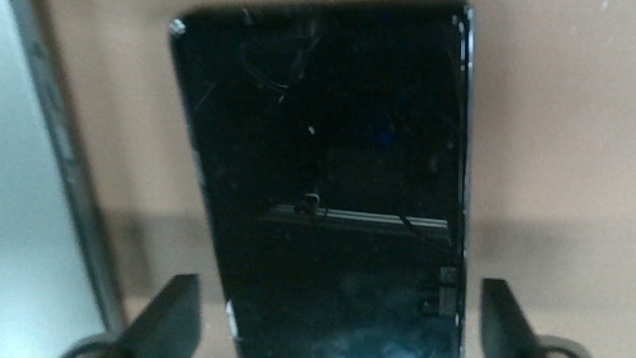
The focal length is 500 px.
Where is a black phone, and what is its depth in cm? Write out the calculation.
Pixel: (330, 184)
Endpoints: (206, 205), (468, 205)
Size in the image = 468 − 206 = 262 px
True size ≈ 7.0 cm
Depth = focal length × true size / size in the image = 500 × 7.0 / 262 = 13.4 cm
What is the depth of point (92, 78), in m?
0.128
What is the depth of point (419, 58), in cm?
11.3
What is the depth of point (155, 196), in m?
0.143
